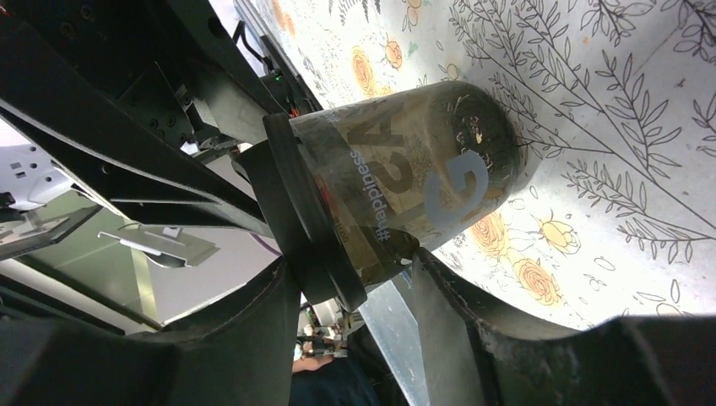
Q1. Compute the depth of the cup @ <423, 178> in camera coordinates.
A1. 0.133m

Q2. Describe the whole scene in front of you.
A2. Your two dark gripper fingers are at a see-through container with a black lid and printed lettering, tipped at an angle over a white surface patterned with leafy branches and orange-yellow flowers. Black mechanical parts fill the upper left. Behind them are a pale wall or floor area, some equipment and part of a person's hand or arm near the bottom.

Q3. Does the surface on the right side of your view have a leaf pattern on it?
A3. Yes, it does.

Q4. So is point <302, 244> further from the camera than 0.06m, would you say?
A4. yep

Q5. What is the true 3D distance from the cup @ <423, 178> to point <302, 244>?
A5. 0.049m

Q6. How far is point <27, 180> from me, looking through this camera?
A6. 0.382m

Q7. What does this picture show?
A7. It shows a robot gripper at a clear container with a black lid, above a white surface with a floral and leaf print.

